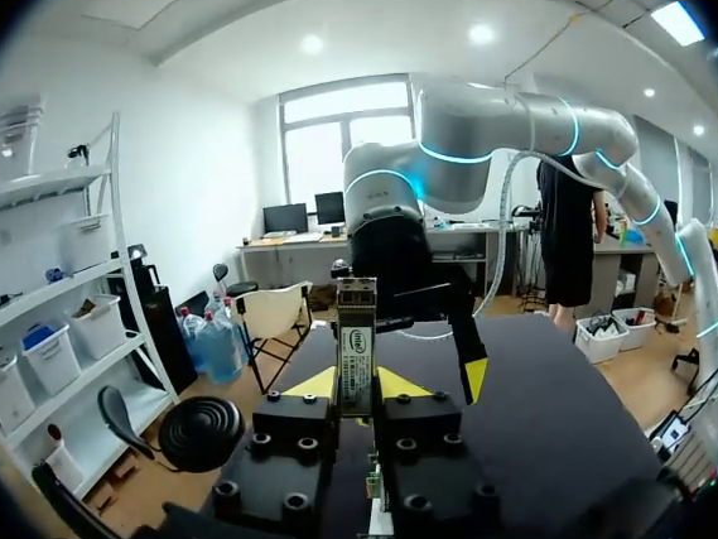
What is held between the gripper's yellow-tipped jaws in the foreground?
The gripper is holding a metal optical module with an Intel label.
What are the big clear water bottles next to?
A beige folding chair
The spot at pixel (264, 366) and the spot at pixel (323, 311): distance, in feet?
3.9 feet
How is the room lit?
Brightly, by ceiling lights and a window
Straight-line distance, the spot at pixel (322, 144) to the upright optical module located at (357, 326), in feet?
11.2 feet
